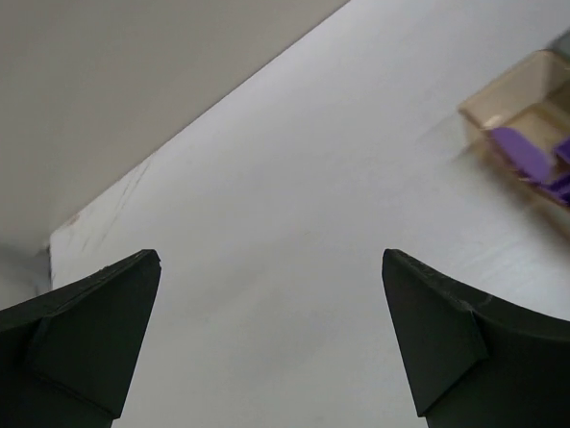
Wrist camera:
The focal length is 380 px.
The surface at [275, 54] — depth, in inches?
approximately 21.3 inches
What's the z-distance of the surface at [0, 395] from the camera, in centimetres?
approximately 6.8 centimetres
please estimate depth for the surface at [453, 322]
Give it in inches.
approximately 3.5 inches
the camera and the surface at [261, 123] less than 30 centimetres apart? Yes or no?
no
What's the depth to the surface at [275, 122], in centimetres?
approximately 49.4 centimetres
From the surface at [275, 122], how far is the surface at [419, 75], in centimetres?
approximately 18.2 centimetres
